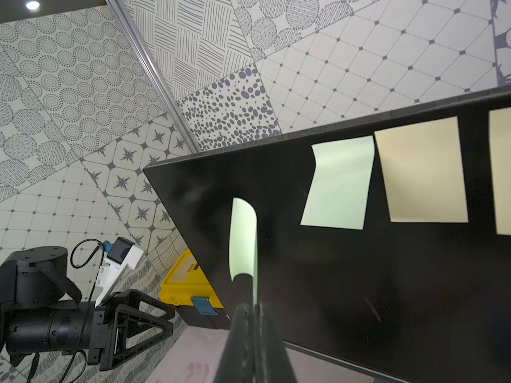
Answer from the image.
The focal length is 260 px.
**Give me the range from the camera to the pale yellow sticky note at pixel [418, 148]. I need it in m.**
0.194 m

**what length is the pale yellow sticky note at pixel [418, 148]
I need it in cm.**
7.6 cm

